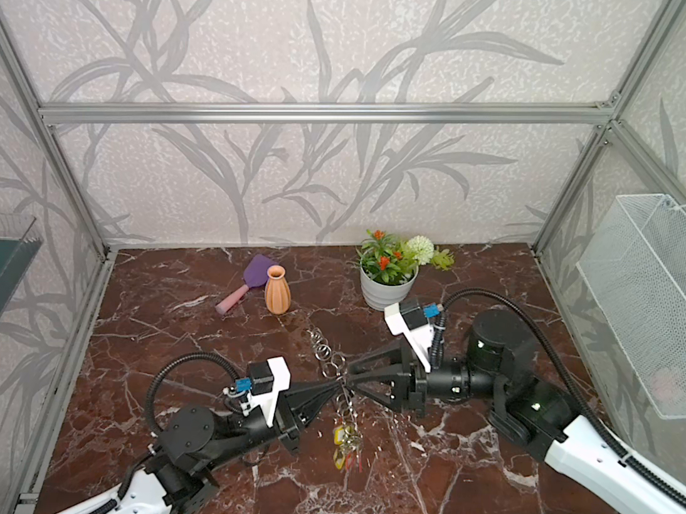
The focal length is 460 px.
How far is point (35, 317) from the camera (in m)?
0.989
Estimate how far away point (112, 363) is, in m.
1.015
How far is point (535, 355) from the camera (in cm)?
53.6
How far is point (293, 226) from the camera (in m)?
1.224
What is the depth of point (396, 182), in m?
1.126
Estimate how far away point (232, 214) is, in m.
1.191
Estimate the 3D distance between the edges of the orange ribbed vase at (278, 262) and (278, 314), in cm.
12.7
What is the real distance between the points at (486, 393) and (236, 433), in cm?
32.5
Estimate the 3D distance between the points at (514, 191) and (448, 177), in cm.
17.6
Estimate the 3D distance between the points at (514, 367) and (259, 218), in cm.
81.2
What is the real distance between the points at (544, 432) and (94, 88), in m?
0.988
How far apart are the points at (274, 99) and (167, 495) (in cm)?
76.6
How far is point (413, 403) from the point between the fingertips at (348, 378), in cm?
9.2
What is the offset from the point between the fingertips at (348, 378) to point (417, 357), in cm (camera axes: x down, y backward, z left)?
-3.5, 4.8, -8.1
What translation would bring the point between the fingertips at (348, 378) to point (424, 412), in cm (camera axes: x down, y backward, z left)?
3.3, 4.9, -8.9
